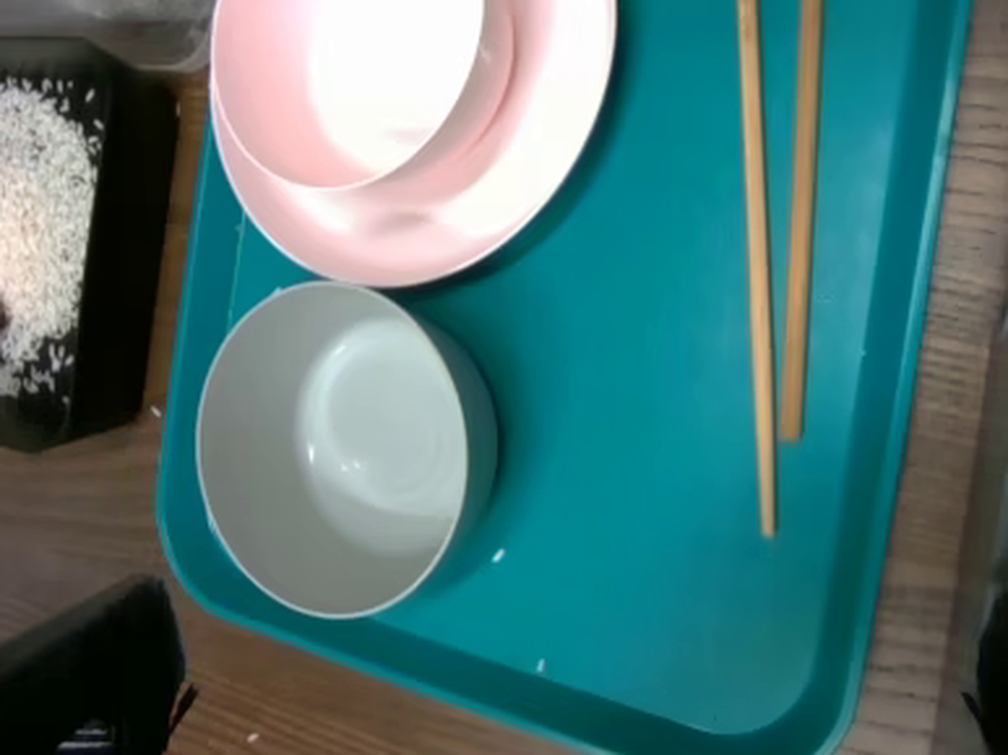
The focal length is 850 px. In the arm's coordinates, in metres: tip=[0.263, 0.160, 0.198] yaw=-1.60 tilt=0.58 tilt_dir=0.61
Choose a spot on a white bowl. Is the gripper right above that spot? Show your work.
White bowl: pixel (350, 420)
Spot straight below the gripper: (794, 434)
Error right in the image ~ -0.180 m
Error up in the image ~ -0.004 m
Image right, in the arm's axes = (cos(yaw), sin(yaw)) = (cos(-1.60), sin(-1.60)) = (-0.029, -1.000)
Image up, in the arm's axes = (-sin(yaw), cos(yaw)) = (1.000, -0.029)
Move = error right * image right + error up * image up = -0.180 * (-0.029, -1.000) + (-0.004) * (1.000, -0.029) = (0.001, 0.180) m
New position = tip + move = (0.263, 0.160) + (0.001, 0.180) = (0.264, 0.340) m
Length of the move = sqrt(0.001**2 + 0.180**2) = 0.180 m
Lined up (within 0.02 m)? 0.180 >= 0.02, so no
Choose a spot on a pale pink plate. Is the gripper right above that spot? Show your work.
Pale pink plate: pixel (371, 238)
Spot straight below the gripper: (794, 434)
Error right in the image ~ -0.168 m
Error up in the image ~ 0.070 m
Image right, in the arm's axes = (cos(yaw), sin(yaw)) = (cos(-1.60), sin(-1.60)) = (-0.029, -1.000)
Image up, in the arm's axes = (-sin(yaw), cos(yaw)) = (1.000, -0.029)
Move = error right * image right + error up * image up = -0.168 * (-0.029, -1.000) + 0.070 * (1.000, -0.029) = (0.075, 0.166) m
New position = tip + move = (0.263, 0.160) + (0.075, 0.166) = (0.338, 0.326) m
Length of the move = sqrt(0.075**2 + 0.166**2) = 0.182 m
Lined up (within 0.02 m)? 0.182 >= 0.02, so no
